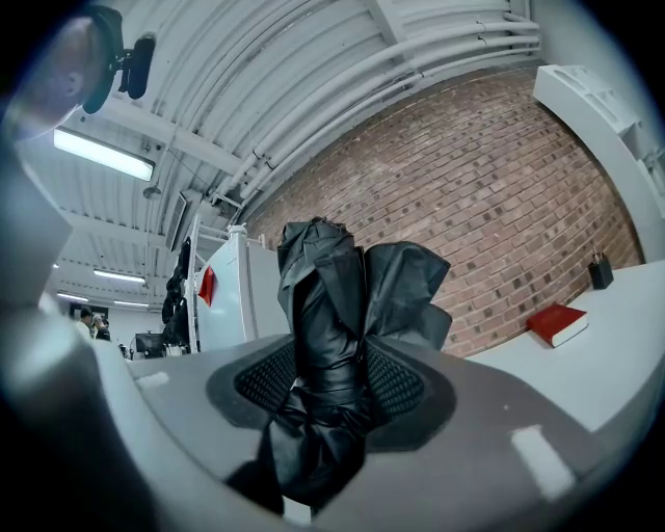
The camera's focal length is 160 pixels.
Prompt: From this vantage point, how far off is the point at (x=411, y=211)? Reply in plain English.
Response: Seen from the camera, the point at (x=411, y=211) lies at a depth of 809mm.

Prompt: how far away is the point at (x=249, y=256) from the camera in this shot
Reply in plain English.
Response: The point at (x=249, y=256) appears at a camera distance of 579mm.

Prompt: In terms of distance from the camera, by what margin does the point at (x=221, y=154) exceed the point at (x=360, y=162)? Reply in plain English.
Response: The camera's distance to the point at (x=221, y=154) is greater than its distance to the point at (x=360, y=162) by 177mm.

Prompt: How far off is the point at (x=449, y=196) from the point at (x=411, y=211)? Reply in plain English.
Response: As the crow flies, the point at (x=411, y=211) to the point at (x=449, y=196) is 224mm.

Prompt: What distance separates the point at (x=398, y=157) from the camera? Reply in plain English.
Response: Measured from the camera, the point at (x=398, y=157) is 900mm away.

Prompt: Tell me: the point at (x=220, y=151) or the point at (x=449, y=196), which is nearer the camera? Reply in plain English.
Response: Of the point at (x=220, y=151) and the point at (x=449, y=196), nearest the camera position is the point at (x=449, y=196).

